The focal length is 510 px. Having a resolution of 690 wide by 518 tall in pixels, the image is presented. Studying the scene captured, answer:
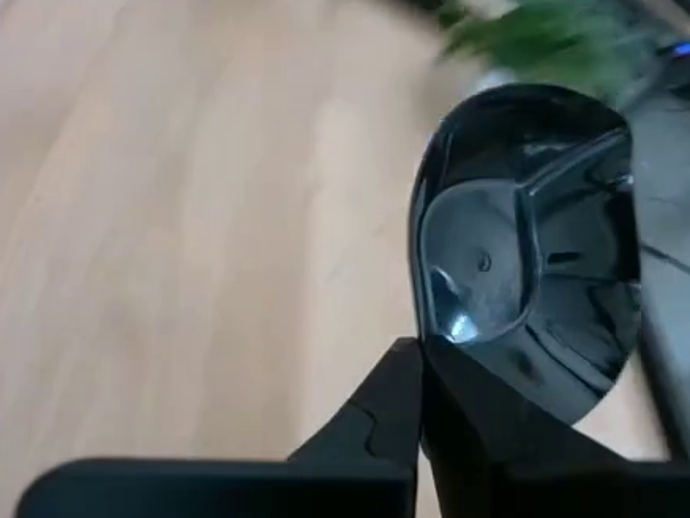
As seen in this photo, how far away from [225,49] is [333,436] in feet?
1.065

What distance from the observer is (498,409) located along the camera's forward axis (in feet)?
0.230

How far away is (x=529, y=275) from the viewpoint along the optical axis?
5.14 inches

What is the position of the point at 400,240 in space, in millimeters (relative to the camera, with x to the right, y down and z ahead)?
(36, -12, 331)

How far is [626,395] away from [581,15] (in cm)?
28.5

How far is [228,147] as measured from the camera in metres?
0.296

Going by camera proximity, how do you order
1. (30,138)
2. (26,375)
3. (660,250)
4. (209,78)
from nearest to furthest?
(26,375) < (30,138) < (209,78) < (660,250)

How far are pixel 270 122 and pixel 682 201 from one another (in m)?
3.565

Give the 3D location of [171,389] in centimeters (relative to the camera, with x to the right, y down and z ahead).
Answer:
(-7.2, 5.4, 21.4)

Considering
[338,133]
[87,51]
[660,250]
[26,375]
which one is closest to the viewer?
[26,375]

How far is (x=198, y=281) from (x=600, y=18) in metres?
0.348

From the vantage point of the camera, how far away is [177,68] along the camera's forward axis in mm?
307

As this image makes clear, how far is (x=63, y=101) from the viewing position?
256 millimetres

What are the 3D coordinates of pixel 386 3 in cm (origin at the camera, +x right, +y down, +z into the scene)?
(4.0, -24.3, 48.9)

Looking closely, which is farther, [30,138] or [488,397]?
[30,138]

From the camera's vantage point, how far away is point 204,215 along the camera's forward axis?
0.265 metres

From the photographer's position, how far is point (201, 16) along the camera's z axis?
13.43 inches

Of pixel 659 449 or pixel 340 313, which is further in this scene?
pixel 659 449

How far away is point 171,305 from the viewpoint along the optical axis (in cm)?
23.2

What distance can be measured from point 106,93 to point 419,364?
0.823 feet

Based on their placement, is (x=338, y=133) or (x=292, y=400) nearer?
(x=292, y=400)

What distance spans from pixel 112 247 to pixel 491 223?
0.575 ft

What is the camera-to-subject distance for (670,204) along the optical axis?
118.07 inches
